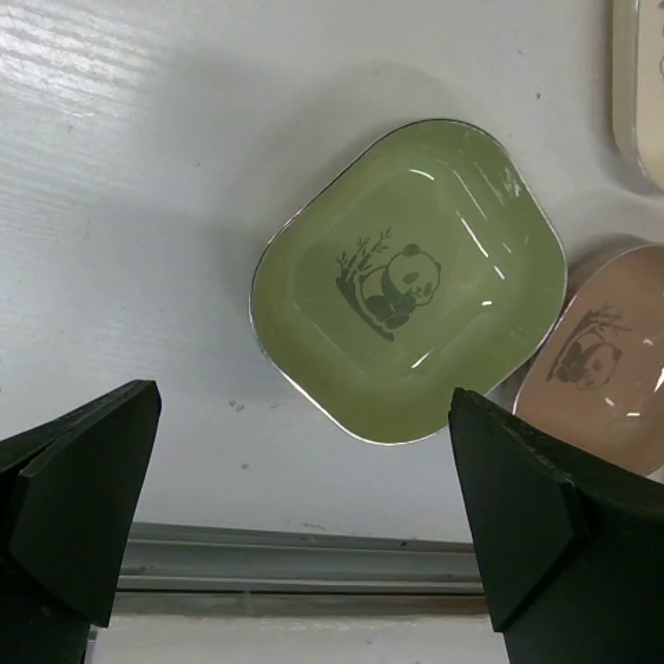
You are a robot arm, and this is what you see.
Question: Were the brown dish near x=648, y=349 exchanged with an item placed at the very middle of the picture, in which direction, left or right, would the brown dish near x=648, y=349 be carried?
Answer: Left.

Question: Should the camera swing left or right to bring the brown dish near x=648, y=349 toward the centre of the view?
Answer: Right.

